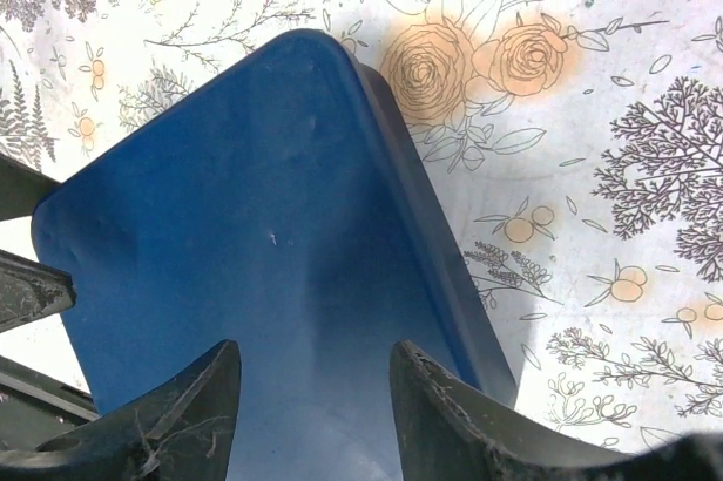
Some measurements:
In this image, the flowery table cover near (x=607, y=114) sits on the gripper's right.
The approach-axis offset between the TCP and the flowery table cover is 3.5 inches.
